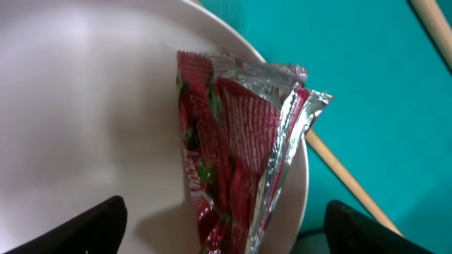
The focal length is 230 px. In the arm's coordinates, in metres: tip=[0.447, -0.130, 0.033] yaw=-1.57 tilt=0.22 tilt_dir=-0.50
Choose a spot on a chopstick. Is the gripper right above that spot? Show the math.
Chopstick: at (427, 13)
Going straight down, the gripper lands at: (218, 172)
Gap right in the image ≈ 0.107 m
Gap up in the image ≈ 0.085 m
Image right, in the arm's axes = (cos(yaw), sin(yaw)) = (cos(-1.57), sin(-1.57)) = (0.001, -1.000)
Image up, in the arm's axes = (-sin(yaw), cos(yaw)) = (1.000, 0.001)
Move = gap right × image right + gap up × image up = 0.107 × (0.001, -1.000) + 0.085 × (1.000, 0.001) = (0.085, -0.107) m
Target = tip + move = (0.447, -0.130) + (0.085, -0.107) = (0.532, -0.237) m
Length of the move = √(0.085² + (-0.107)²) = 0.137 m
Lined up (within 0.02 m)? 0.137 ≥ 0.02, so no
